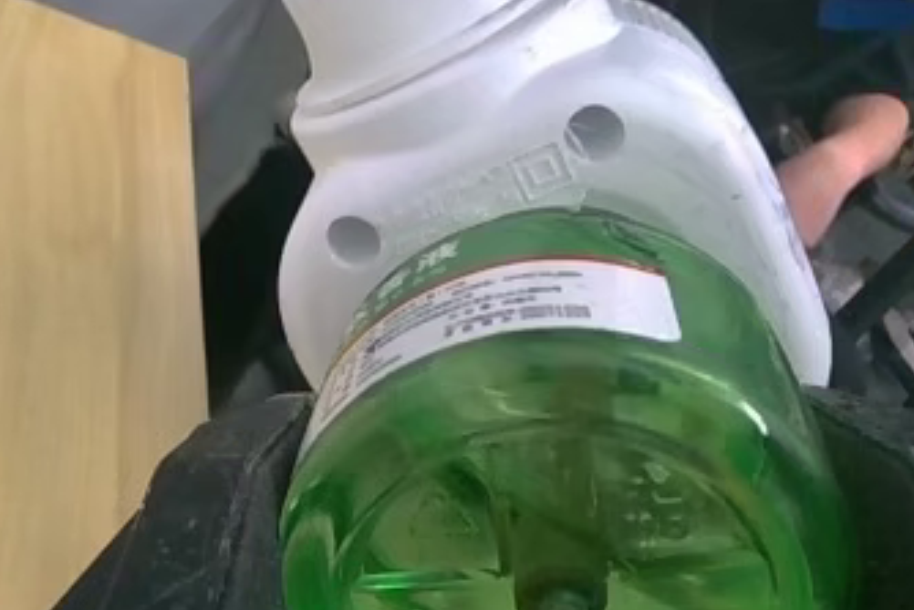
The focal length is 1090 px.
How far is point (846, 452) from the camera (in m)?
0.083
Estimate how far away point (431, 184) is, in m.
0.115
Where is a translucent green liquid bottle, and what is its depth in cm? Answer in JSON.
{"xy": [567, 545], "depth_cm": 8.1}
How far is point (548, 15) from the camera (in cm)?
11.0
